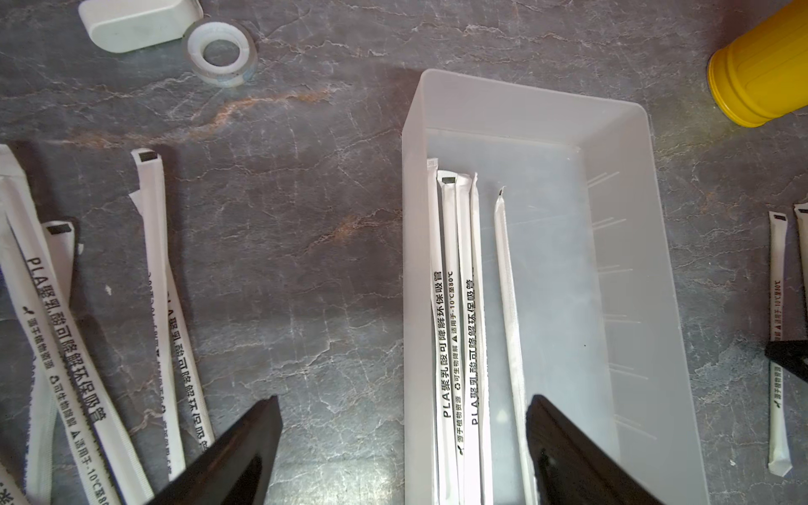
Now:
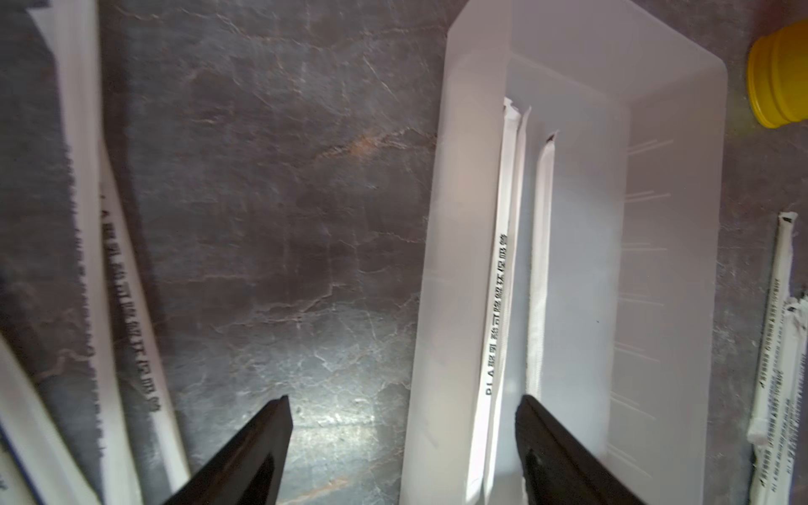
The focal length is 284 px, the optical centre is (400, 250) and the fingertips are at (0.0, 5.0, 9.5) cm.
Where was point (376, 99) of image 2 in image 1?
[351, 193]
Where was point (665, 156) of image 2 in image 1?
[615, 186]
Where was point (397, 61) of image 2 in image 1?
[364, 163]
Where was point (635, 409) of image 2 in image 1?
[638, 430]
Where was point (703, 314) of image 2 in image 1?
[671, 327]
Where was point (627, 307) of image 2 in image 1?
[613, 328]
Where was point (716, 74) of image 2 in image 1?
[635, 114]
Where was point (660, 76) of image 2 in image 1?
[590, 123]
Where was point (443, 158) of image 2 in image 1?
[405, 226]
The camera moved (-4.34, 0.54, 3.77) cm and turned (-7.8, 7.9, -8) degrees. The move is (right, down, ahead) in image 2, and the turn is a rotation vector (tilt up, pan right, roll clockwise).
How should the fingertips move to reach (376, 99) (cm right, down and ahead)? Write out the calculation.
In image 1: (351, 193)
Lens distortion: small
With the camera's turn undone = (351, 193) rotated by (7.8, -7.9, 8) degrees = (319, 139)
Disparity in x = 319 − 376 = -57 px
Pixels from centre = 319 − 400 = -81 px
Depth = (focal length × move right − pixels from centre × move ahead) / disparity = (284 × (-4.34) − (-81) × 3.77) / (-57) = (-1232.56 − (-305.37)) / (-57) = -927.19 / (-57) = 16.3 cm
Right of the camera ≈ -1.4 cm
Down from the camera ≈ -8.2 cm
From the fingertips = (right, down, depth) − fingertips = (-1.4, -8.2, 16.3) − (0.0, 5.0, 9.5) = (-1.4, -13.2, 6.8) cm
Would closing now pinch that exact spot? no
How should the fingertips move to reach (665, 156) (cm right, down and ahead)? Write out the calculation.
In image 1: (615, 186)
Lens distortion: small
With the camera's turn undone = (615, 186) rotated by (7.8, -7.9, 8) degrees = (573, 178)
Disparity in x = 573 − 665 = -92 px
Pixels from centre = 573 − 400 = 173 px
Depth = (focal length × move right − pixels from centre × move ahead) / disparity = (284 × (-4.34) − 173 × 3.77) / (-92) = (-1232.56 − 652.21) / (-92) = -1884.77 / (-92) = 20.5 cm
Right of the camera ≈ 19.2 cm
Down from the camera ≈ -6.4 cm
From the fingertips = (right, down, depth) − fingertips = (19.2, -6.4, 20.5) − (0.0, 5.0, 9.5) = (19.2, -11.4, 11.0) cm
Would closing now pinch that exact spot? no
